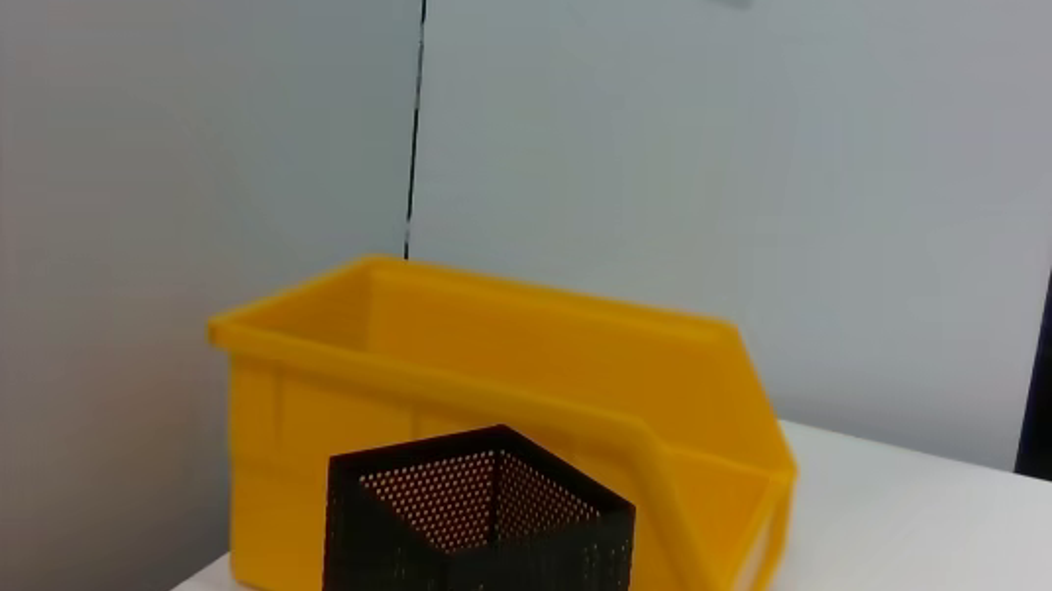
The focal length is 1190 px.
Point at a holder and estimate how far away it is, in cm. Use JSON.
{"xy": [473, 566], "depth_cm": 33.3}
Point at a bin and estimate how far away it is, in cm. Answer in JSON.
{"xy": [523, 360], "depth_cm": 55.6}
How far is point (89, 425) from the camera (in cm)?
53.4
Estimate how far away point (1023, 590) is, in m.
0.551
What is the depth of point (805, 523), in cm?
60.5
